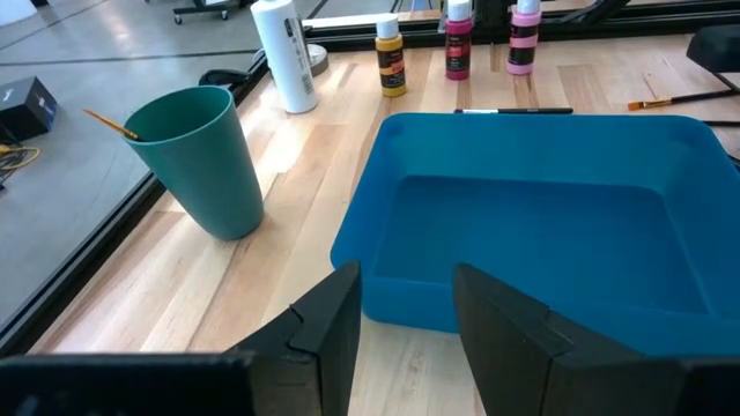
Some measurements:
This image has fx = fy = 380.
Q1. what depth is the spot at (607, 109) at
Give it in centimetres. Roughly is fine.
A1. Approx. 43 cm.

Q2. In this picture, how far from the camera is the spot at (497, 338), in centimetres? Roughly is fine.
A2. Approx. 8 cm.

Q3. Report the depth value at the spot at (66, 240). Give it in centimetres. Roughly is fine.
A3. Approx. 172 cm.

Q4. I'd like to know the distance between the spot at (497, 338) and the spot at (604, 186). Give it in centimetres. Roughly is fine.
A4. Approx. 32 cm.

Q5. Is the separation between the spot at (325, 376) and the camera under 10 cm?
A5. Yes.

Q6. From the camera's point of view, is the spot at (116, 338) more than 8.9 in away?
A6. Yes.

